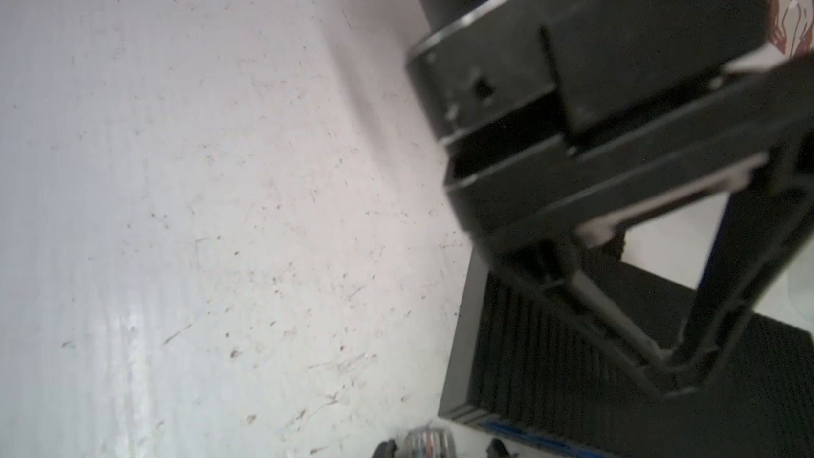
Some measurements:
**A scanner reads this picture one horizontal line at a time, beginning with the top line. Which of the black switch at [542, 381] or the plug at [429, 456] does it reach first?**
The black switch.

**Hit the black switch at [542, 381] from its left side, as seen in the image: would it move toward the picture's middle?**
No.

